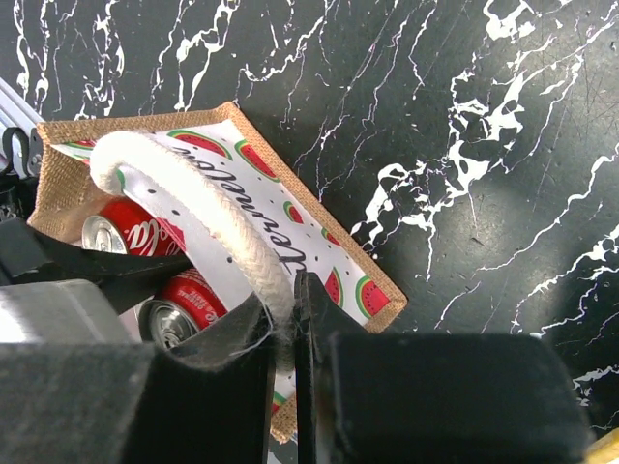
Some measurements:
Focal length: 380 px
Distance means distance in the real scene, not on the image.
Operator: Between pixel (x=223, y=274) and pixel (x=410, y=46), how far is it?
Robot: 0.185 metres.
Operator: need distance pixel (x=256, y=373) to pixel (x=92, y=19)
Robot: 0.432 metres.
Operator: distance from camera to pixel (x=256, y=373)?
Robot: 0.090 metres.
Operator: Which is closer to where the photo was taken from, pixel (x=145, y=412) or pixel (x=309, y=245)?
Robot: Pixel (x=145, y=412).
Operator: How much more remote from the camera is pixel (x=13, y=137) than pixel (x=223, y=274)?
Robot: 0.324 metres.
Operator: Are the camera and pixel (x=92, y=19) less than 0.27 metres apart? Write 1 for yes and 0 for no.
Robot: 0
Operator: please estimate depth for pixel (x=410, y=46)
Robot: 0.243 metres.
